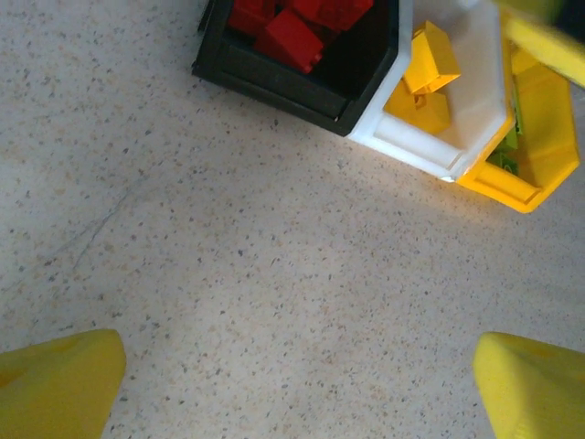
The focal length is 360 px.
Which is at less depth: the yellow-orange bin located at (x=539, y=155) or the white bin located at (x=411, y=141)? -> the white bin
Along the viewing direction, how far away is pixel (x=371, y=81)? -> 24.5 centimetres
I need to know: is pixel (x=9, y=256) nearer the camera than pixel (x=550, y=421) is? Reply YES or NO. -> NO
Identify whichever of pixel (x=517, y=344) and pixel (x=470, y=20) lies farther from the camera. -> pixel (x=470, y=20)
